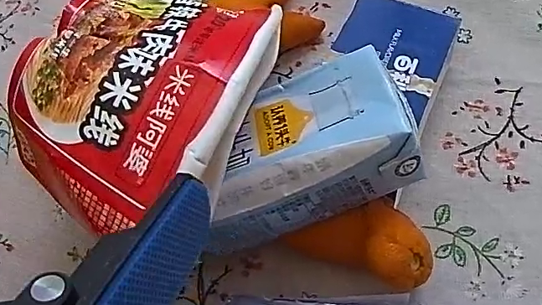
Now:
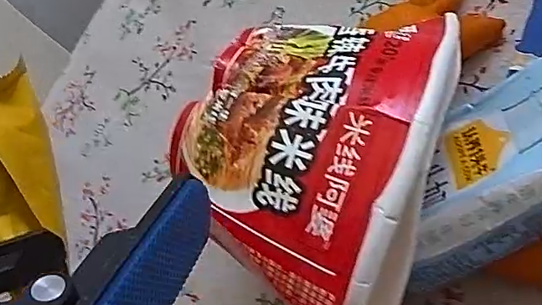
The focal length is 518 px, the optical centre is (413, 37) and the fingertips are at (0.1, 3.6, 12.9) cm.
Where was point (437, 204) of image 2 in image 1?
[241, 168]
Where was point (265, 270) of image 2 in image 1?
[82, 201]
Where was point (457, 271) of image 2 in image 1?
[255, 235]
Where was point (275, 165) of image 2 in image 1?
[104, 102]
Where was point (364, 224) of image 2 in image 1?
[176, 165]
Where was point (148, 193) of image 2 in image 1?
out of view
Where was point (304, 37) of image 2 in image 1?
[145, 0]
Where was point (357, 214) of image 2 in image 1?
[170, 155]
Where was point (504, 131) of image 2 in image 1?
[308, 111]
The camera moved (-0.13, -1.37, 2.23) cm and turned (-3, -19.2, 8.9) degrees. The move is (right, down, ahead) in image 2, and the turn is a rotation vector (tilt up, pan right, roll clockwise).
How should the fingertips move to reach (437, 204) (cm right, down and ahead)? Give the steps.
Match in image 1: (241, 168)
Lens distortion: large, but it mostly cancels out here
With the camera's turn undone = (241, 168) rotated by (3, 19.2, -8.9) degrees = (440, 145)
Disparity in y = 145 - 204 = -59 px
Pixels from centre = 145 - 37 = 108 px
Depth = (focal length × move down - pixels from centre × move ahead) / disparity = (518 × (-1.37) - 108 × 2.23) / (-59) = (-709.66 - 240.84) / (-59) = -950.5 / (-59) = 16.1 cm
Right of the camera ≈ 0.8 cm
Down from the camera ≈ 5.4 cm
Offset = (right, down, depth) - fingertips = (0.8, 5.4, 16.1) - (0.1, 3.6, 12.9) = (0.7, 1.8, 3.2) cm
If I closed now, would that point be between the fingertips? no
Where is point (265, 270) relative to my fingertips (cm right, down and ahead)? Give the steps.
Match in image 1: (82, 201)
Lens distortion: too large to triangulate
Estimated depth ≈ 14.3 cm
Right of the camera ≈ -4.6 cm
Down from the camera ≈ 7.2 cm
Offset = (right, down, depth) - fingertips = (-4.6, 7.2, 14.3) - (0.1, 3.6, 12.9) = (-4.7, 3.6, 1.4) cm
If I closed now, would that point be between the fingertips? no
